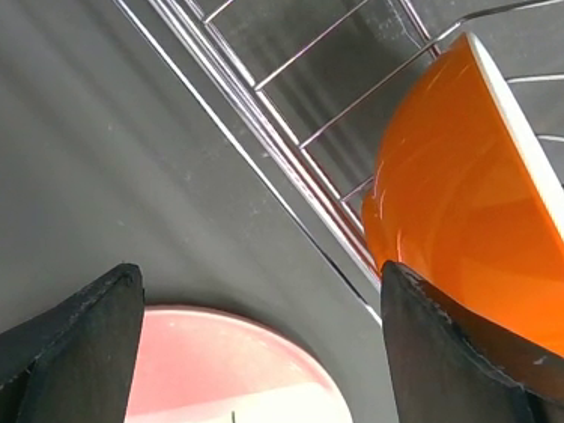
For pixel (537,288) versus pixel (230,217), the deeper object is pixel (230,217).
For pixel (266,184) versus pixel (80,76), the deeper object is pixel (266,184).
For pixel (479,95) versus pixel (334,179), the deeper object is pixel (334,179).
